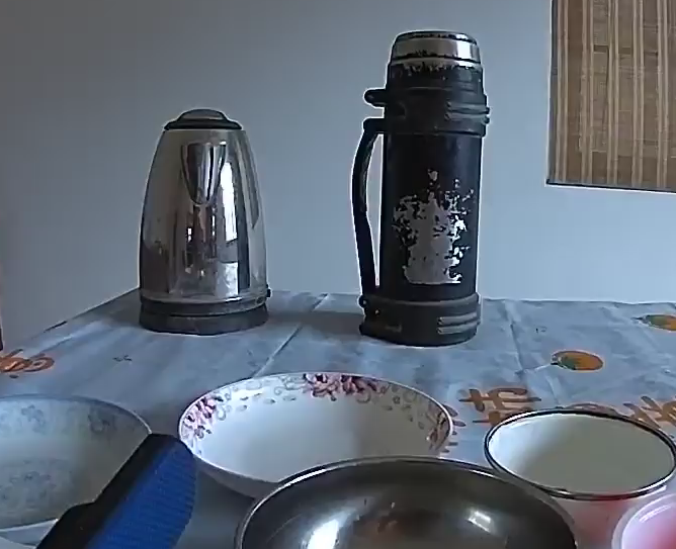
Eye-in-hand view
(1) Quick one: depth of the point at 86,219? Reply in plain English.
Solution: That's 2.19 m.
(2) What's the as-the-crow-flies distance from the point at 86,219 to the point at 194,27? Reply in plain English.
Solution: That's roughly 0.80 m.
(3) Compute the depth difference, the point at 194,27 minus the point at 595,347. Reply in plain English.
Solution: The point at 194,27 sits 1.35 m further back.
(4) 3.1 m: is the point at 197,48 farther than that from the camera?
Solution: No
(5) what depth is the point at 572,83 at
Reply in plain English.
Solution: Roughly 1.79 m from the viewpoint.
